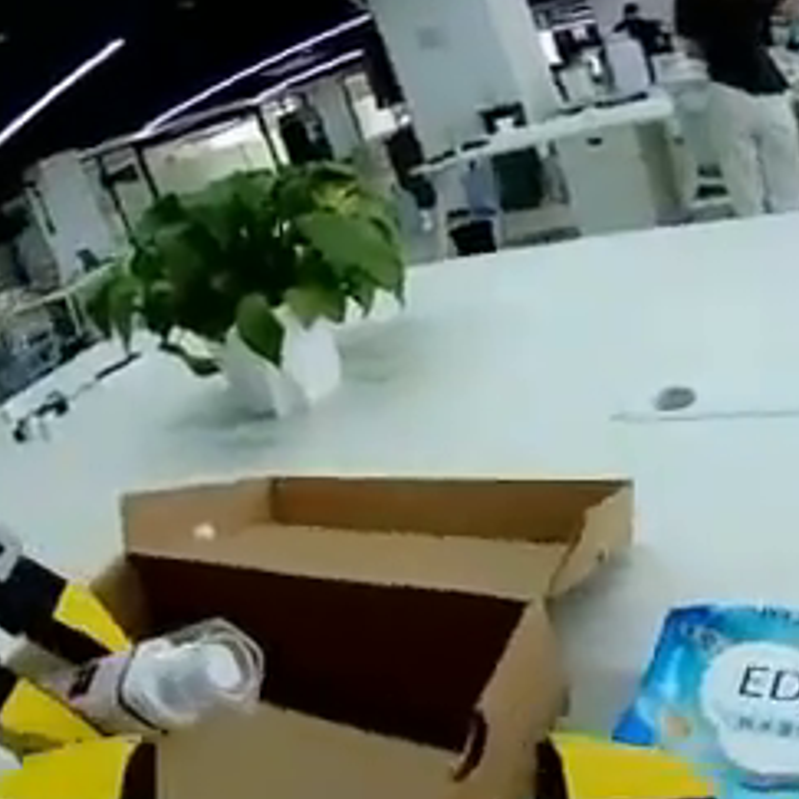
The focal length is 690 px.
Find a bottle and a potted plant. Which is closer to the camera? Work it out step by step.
Bottle: at (159, 685), depth: about 21.4 cm
Potted plant: at (254, 264), depth: about 71.7 cm
Comparison: 21.4 < 71.7
Closer: bottle
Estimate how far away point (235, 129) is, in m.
5.757
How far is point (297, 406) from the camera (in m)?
0.829
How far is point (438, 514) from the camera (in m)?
0.473
